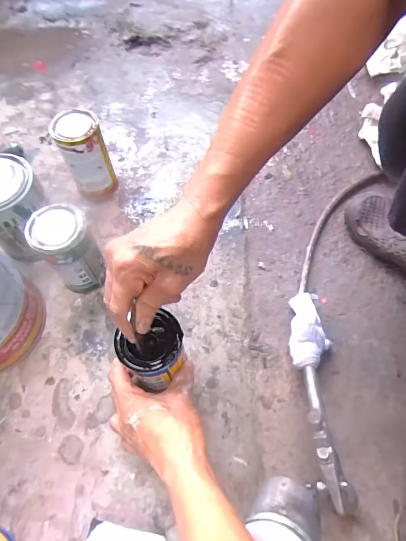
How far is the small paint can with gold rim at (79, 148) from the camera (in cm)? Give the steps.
Edges: (64, 111), (109, 195)
True size ~ 15.8 cm
Size in the image = sqrt((109 - 64)**2 + (195 - 111)**2) = 95 px
Focal length ~ 350 px
Depth = focal length * true size / size in the image = 350 * 15.8 / 95 = 58.2 cm
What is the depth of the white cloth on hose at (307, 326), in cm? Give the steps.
Edges: (303, 292), (312, 366)
True size ~ 10.8 cm
Size in the image = sqrt((312 - 303)**2 + (366 - 292)**2) = 75 px
Depth = focal length * true size / size in the image = 350 * 10.8 / 75 = 50.4 cm
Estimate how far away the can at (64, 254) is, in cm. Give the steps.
Edges: (48, 205), (84, 293)
True size ~ 13.6 cm
Size in the image = sqrt((84 - 48)**2 + (293 - 205)**2) = 95 px
Depth = focal length * true size / size in the image = 350 * 13.6 / 95 = 50.1 cm
